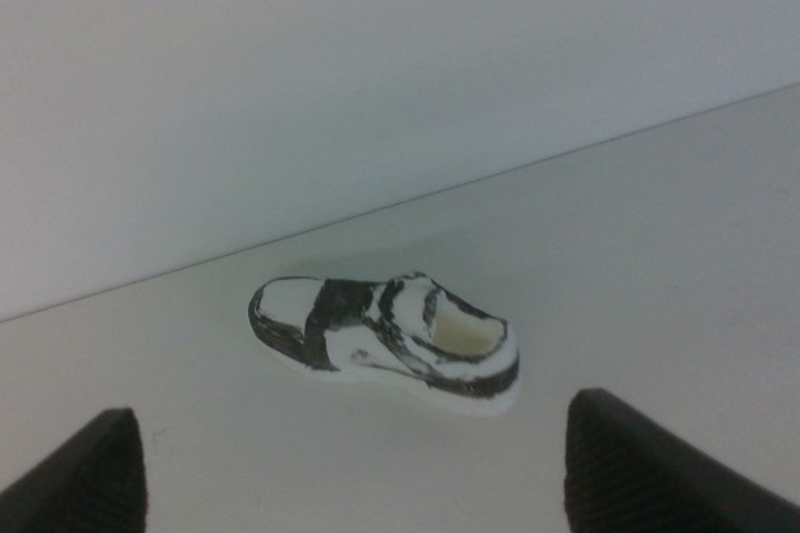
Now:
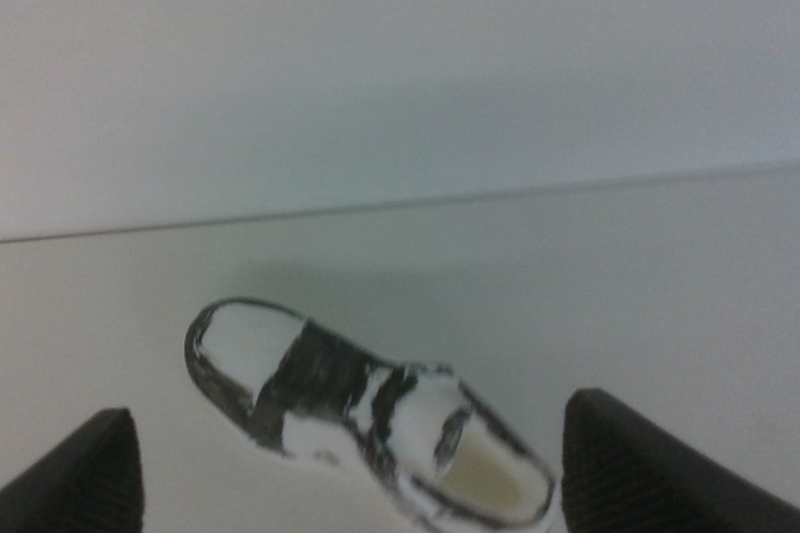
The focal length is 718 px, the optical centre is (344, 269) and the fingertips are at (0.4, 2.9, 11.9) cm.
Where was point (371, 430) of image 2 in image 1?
[381, 317]
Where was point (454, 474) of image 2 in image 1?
[440, 336]
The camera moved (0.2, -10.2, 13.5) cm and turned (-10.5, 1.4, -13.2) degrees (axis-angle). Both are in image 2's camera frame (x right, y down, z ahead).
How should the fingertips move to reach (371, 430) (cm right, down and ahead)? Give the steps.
In image 1: (381, 317)
Lens distortion: small
Corrected for the turn = (381, 317) rotated by (10.5, -1.4, 13.2) degrees = (367, 191)
Disparity in y = 191 - 430 = -239 px
Pixels from centre = 191 - 269 = -78 px
Depth = (focal length · move down - pixels from centre · move ahead) / disparity = (718 · (-10.2) - (-78) · 13.5) / (-239) = (-7323.6 - (-1053)) / (-239) = -6270.6 / (-239) = 26.2 cm
Right of the camera = (x - centre x) · depth / focal length = (371 - 344) · 26.2 / 718 = 1.0 cm
Down from the camera = (y - centre y) · depth / focal length = (430 - 269) · 26.2 / 718 = 5.9 cm
Offset = (right, down, depth) - fingertips = (1.0, 5.9, 26.2) - (0.4, 2.9, 11.9) = (0.6, 3.0, 14.3) cm
Would closing now pinch that exact spot? no
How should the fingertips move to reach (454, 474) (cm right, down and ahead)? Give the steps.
In image 1: (440, 336)
Lens distortion: small
Corrected for the turn = (440, 336) rotated by (10.5, -1.4, 13.2) degrees = (419, 223)
Disparity in y = 223 - 474 = -251 px
Pixels from centre = 223 - 269 = -46 px
Depth = (focal length · move down - pixels from centre · move ahead) / disparity = (718 · (-10.2) - (-46) · 13.5) / (-251) = (-7323.6 - (-621)) / (-251) = -6702.6 / (-251) = 26.7 cm
Right of the camera = (x - centre x) · depth / focal length = (454 - 344) · 26.7 / 718 = 4.1 cm
Down from the camera = (y - centre y) · depth / focal length = (474 - 269) · 26.7 / 718 = 7.6 cm
Offset = (right, down, depth) - fingertips = (4.1, 7.6, 26.7) - (0.4, 2.9, 11.9) = (3.7, 4.7, 14.8) cm
Would closing now pinch that exact spot? no
